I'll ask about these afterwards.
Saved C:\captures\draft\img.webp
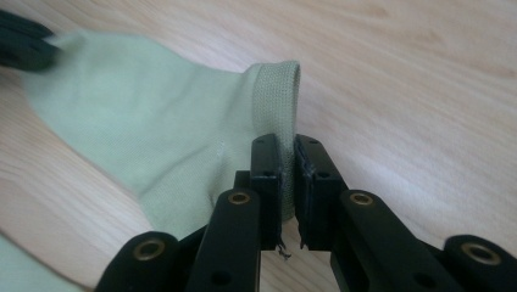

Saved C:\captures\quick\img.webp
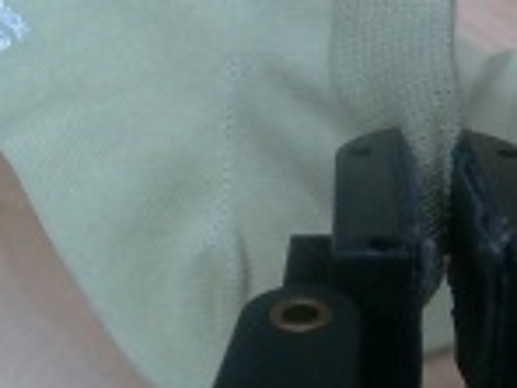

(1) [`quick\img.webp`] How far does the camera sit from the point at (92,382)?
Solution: About 214 millimeters
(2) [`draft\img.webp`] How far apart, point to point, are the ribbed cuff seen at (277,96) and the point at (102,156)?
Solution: About 101 millimeters
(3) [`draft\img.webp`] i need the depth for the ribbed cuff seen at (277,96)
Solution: About 111 millimeters
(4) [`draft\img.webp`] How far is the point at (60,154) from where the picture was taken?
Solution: About 152 millimeters
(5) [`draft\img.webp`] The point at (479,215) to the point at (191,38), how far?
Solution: About 197 millimeters
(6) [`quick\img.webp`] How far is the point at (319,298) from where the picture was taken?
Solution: About 74 millimeters
